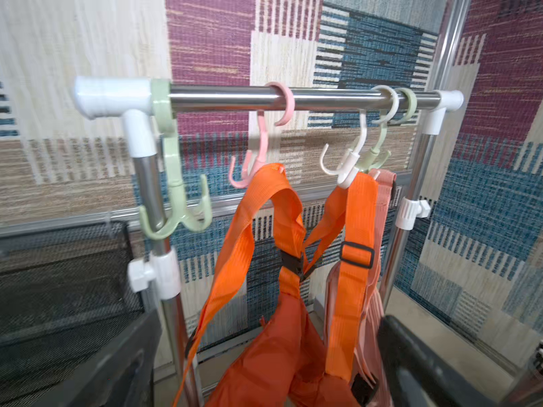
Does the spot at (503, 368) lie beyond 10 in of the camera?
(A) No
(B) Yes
B

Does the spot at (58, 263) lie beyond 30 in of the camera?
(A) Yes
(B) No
B

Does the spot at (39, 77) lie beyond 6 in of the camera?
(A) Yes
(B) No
A

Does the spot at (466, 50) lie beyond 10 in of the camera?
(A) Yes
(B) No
A

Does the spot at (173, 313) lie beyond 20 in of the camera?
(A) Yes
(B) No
B

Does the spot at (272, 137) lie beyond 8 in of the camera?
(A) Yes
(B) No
A

